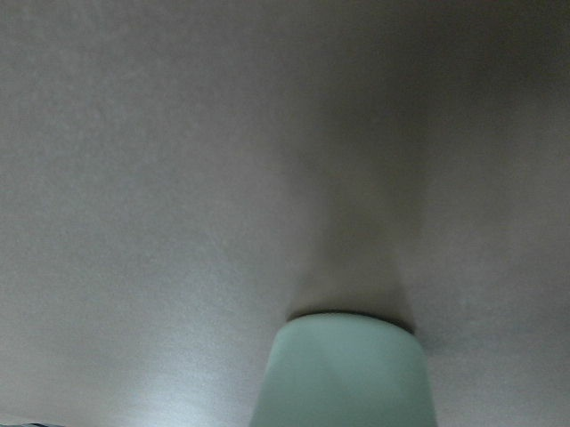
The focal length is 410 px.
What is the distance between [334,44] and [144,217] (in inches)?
3.00

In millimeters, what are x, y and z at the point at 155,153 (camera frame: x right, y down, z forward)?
(-32, -16, 103)

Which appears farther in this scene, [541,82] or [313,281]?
[313,281]

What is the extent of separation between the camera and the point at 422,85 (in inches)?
3.20

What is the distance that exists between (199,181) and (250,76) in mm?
35

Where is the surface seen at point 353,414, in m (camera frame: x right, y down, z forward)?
(0.019, 0.055, 0.114)

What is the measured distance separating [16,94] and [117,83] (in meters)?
0.03

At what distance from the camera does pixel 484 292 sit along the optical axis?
12.9 centimetres

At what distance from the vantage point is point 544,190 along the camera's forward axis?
96 mm

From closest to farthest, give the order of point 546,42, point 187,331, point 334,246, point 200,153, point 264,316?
1. point 546,42
2. point 200,153
3. point 334,246
4. point 264,316
5. point 187,331

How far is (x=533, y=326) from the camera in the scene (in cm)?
14.1

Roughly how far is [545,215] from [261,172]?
7.1cm

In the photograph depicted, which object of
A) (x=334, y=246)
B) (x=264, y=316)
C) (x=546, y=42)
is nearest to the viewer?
(x=546, y=42)

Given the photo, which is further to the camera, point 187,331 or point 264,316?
point 187,331

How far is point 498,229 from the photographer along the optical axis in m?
0.11

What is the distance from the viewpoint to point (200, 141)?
0.10 meters

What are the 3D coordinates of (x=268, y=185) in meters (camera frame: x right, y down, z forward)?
(-0.004, -0.008, 0.107)

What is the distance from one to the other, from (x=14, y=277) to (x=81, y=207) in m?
0.07

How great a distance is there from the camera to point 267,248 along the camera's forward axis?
12.7 centimetres

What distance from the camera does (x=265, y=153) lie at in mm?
99

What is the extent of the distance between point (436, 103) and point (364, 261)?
0.06 meters

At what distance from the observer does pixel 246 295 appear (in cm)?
15.2

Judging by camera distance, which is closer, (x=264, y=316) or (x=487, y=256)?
(x=487, y=256)
